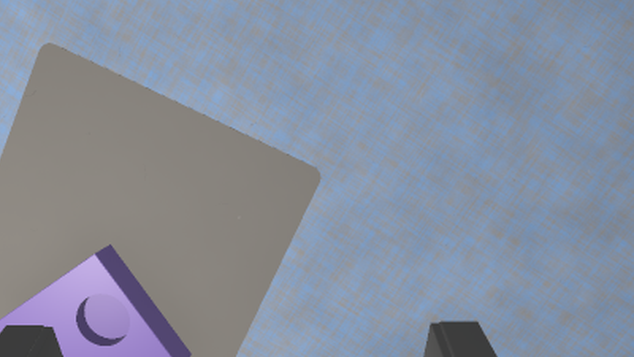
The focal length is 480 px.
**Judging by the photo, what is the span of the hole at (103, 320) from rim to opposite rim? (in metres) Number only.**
0.040

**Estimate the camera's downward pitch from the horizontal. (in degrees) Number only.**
84

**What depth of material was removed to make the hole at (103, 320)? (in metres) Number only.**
0.013

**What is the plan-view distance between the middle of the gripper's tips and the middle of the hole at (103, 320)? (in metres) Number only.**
0.163

